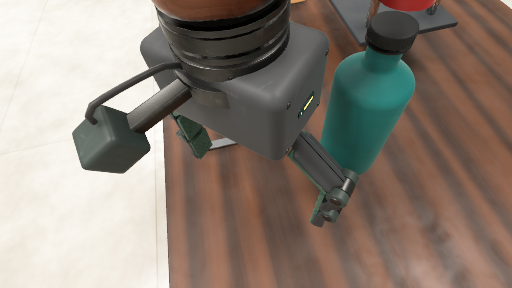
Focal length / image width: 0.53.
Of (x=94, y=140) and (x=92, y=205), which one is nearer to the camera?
(x=94, y=140)

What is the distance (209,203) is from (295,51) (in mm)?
242

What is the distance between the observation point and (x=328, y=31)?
1.608 feet

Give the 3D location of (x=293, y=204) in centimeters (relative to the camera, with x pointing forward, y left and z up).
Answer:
(32.5, -4.4, -7.1)

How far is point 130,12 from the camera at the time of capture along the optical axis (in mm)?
1924

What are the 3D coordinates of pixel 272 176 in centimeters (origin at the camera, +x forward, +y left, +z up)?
(34.7, -2.1, -4.1)

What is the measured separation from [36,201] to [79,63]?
34.78 inches

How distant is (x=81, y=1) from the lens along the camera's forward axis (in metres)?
2.057

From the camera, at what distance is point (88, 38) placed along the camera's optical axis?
1.798 metres

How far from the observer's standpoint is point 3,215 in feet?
3.821

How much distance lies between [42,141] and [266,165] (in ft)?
4.814

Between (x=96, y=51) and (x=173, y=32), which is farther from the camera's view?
(x=96, y=51)

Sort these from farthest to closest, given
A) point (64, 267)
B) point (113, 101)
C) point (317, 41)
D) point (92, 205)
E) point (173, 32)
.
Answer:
point (113, 101), point (92, 205), point (64, 267), point (317, 41), point (173, 32)

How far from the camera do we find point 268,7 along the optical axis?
0.116m

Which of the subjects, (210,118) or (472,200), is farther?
(472,200)

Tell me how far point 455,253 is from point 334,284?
129 millimetres

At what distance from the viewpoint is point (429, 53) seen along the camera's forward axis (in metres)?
0.441

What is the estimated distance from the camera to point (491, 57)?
1.396 ft

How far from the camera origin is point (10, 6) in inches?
82.71

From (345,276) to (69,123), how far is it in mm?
1559

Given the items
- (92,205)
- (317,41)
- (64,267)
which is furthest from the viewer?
(92,205)

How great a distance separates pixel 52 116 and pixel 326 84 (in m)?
1.560

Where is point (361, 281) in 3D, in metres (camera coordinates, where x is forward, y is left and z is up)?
(0.277, -0.106, -0.138)
